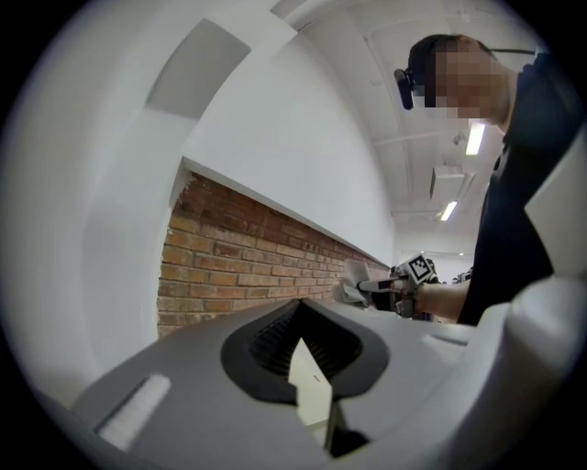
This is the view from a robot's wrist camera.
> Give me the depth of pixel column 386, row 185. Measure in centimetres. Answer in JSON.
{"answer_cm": 254.3}
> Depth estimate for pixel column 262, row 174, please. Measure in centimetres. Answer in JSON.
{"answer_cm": 45.7}
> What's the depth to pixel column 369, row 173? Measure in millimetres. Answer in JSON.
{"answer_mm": 1469}
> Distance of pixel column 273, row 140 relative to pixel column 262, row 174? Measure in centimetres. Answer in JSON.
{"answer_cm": 16.2}
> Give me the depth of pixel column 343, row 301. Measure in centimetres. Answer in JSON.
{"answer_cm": 32.8}
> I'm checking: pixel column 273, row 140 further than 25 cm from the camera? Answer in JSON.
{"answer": true}
